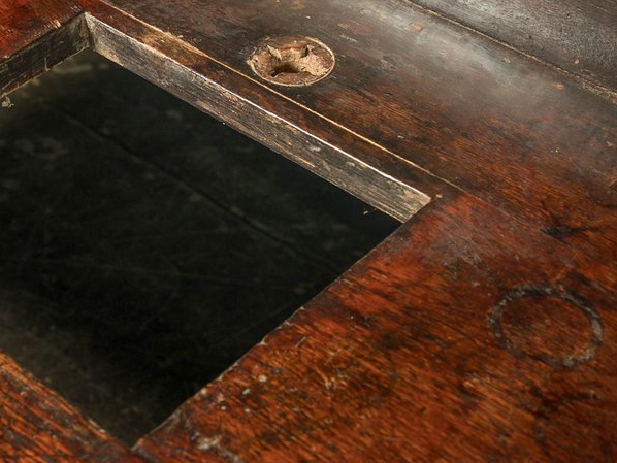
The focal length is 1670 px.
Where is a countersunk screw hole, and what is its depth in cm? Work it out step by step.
Position in the image: (292, 61)
Edge pixels: (247, 60), (335, 61)
Size in pixels = √((335 − 247)² + (61 − 60)²) = 88 px
Actual size ≈ 7.0 cm
Depth = focal length × actual size / size in pixels = 1670 × 7.0 / 88 = 132.8 cm
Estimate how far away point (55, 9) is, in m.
1.348
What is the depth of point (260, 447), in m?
1.079
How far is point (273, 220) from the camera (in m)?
1.827
